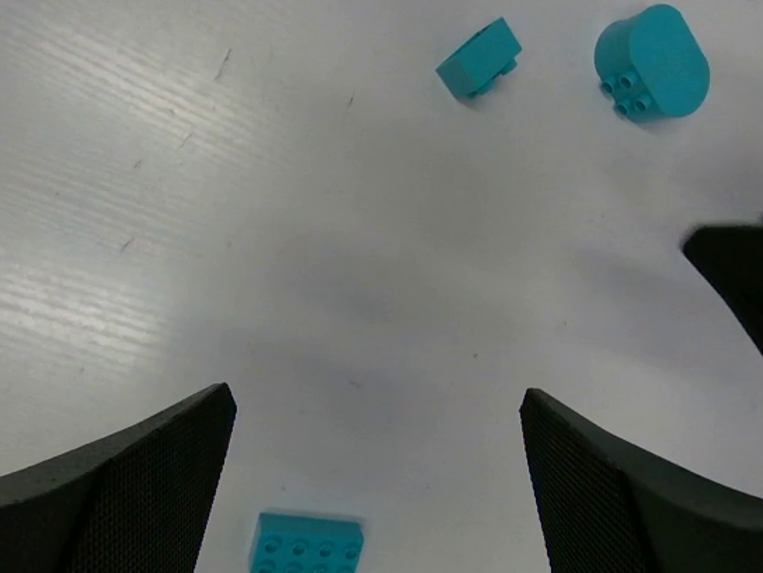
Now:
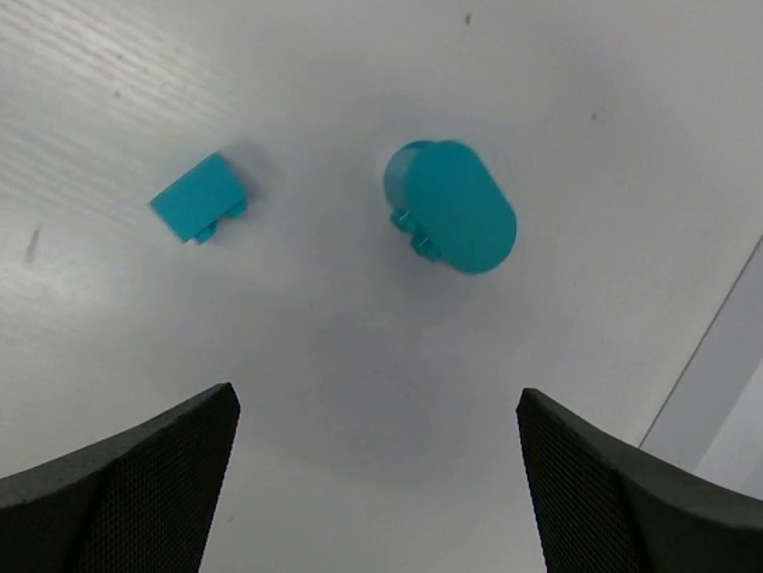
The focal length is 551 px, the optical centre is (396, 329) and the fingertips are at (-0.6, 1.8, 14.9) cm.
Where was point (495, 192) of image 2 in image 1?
[694, 44]
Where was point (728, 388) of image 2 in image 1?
out of view
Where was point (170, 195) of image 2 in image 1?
[457, 59]
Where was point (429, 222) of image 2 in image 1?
[647, 73]
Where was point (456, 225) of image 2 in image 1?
[666, 75]
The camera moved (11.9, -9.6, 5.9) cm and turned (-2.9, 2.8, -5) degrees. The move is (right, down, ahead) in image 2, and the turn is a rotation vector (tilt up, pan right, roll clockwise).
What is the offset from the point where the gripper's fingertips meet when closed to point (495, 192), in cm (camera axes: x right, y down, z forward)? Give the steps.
In image 1: (694, 44)
Lens distortion: small
Without the rotation = (694, 44) rotated by (2.9, -2.8, 5) degrees = (692, 42)
Disparity in x = 692 - 495 = 197 px
Pixels from centre = 692 - 396 = 296 px
Depth = (focal length · move right - pixels from centre · move ahead) / disparity = (551 · 11.9 - 296 · 5.9) / 197 = (6556.9 - 1746.4) / 197 = 4810.5 / 197 = 24.4 cm
Right of the camera = (x - centre x) · depth / focal length = (495 - 396) · 24.4 / 551 = 4.4 cm
Down from the camera = (y - centre y) · depth / focal length = (192 - 329) · 24.4 / 551 = -6.1 cm
From the fingertips = (right, down, depth) - fingertips = (4.4, -6.1, 24.4) - (-0.6, 1.8, 14.9) = (5.0, -7.9, 9.5) cm
Would closing now pinch that exact spot? no
